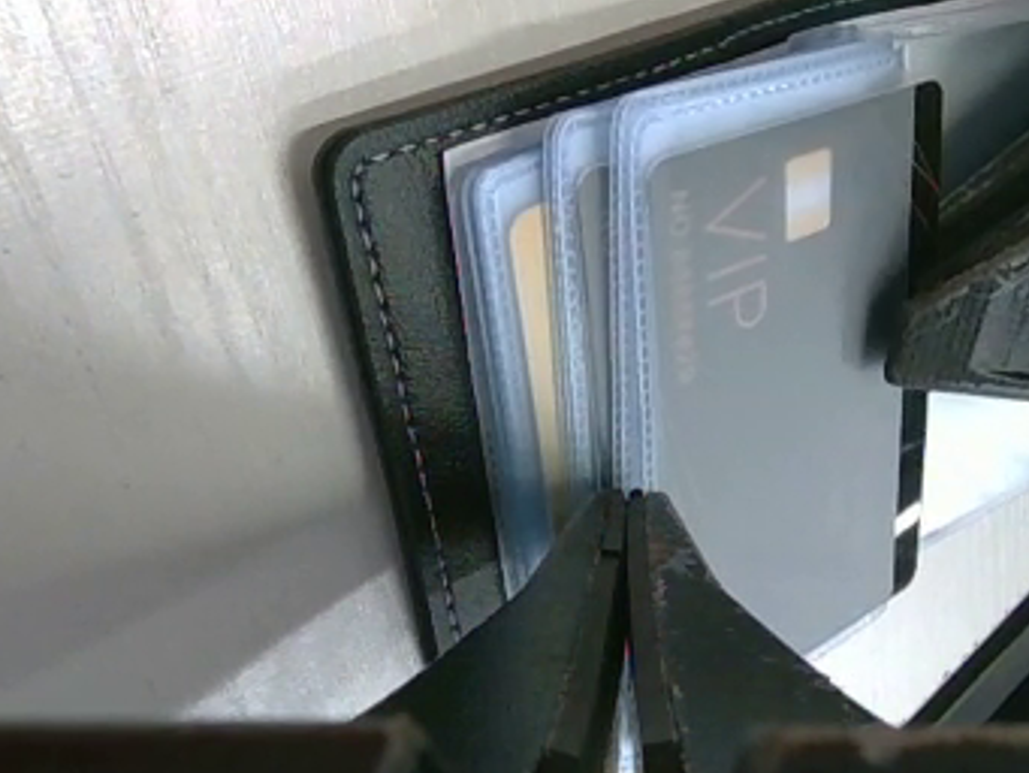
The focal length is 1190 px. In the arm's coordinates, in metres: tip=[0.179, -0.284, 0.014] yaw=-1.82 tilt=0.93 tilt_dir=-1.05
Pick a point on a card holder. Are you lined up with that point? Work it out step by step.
Card holder: pixel (378, 170)
Spot straight below the gripper: (574, 496)
Error right in the picture: about -0.030 m
Error up in the picture: about 0.045 m
Picture right, in the arm's axes = (cos(yaw), sin(yaw)) = (cos(-1.82), sin(-1.82)) = (-0.247, -0.969)
Picture up, in the arm's axes = (-sin(yaw), cos(yaw)) = (0.969, -0.247)
Move = error right * picture right + error up * picture up = -0.030 * (-0.247, -0.969) + 0.045 * (0.969, -0.247) = (0.051, 0.018) m
Target = tip + move = (0.179, -0.284) + (0.051, 0.018) = (0.230, -0.266) m
Length of the move = sqrt(0.051^2 + 0.018^2) = 0.054 m
Lined up (within 0.02 m)? 0.054 >= 0.02, so no
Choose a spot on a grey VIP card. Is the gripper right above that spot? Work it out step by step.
Grey VIP card: pixel (777, 237)
Spot straight below the gripper: (574, 496)
Error right in the picture: about 0.020 m
Error up in the picture: about 0.034 m
Picture right, in the arm's axes = (cos(yaw), sin(yaw)) = (cos(-1.82), sin(-1.82)) = (-0.247, -0.969)
Picture up, in the arm's axes = (-sin(yaw), cos(yaw)) = (0.969, -0.247)
Move = error right * picture right + error up * picture up = 0.020 * (-0.247, -0.969) + 0.034 * (0.969, -0.247) = (0.028, -0.028) m
Target = tip + move = (0.179, -0.284) + (0.028, -0.028) = (0.207, -0.312) m
Length of the move = sqrt(0.028^2 + (-0.028)^2) = 0.040 m
Lined up (within 0.02 m)? 0.040 >= 0.02, so no
